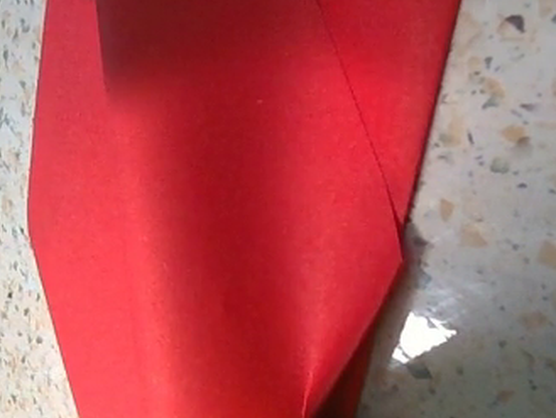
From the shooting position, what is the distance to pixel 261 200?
3.64 inches

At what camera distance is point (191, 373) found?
0.344 ft

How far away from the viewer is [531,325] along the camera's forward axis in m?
0.07

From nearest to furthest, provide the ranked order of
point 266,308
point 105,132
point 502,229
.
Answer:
point 502,229 < point 266,308 < point 105,132

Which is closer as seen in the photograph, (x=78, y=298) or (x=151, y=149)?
(x=151, y=149)

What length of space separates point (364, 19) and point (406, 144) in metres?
0.02

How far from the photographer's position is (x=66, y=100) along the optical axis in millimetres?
134

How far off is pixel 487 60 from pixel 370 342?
0.126 ft

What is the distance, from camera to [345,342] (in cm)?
8.6

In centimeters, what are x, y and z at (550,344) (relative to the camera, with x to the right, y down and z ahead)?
(2.9, 1.4, 6.9)

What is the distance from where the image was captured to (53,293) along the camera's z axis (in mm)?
147

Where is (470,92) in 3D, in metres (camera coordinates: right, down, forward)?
(0.022, -0.013, 0.073)

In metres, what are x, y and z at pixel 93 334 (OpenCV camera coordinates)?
(-0.037, 0.025, 0.135)

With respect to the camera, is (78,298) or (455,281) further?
(78,298)

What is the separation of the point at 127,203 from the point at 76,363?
0.153ft

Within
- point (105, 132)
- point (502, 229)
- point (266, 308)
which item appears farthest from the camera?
point (105, 132)

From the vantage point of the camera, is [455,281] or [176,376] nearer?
[455,281]

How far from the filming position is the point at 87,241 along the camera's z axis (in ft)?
0.44

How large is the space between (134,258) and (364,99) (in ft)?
0.17

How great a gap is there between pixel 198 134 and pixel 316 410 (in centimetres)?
4.3

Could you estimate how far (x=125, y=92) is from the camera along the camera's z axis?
0.358ft

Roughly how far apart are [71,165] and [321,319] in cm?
7.0

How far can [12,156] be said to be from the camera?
0.16 m
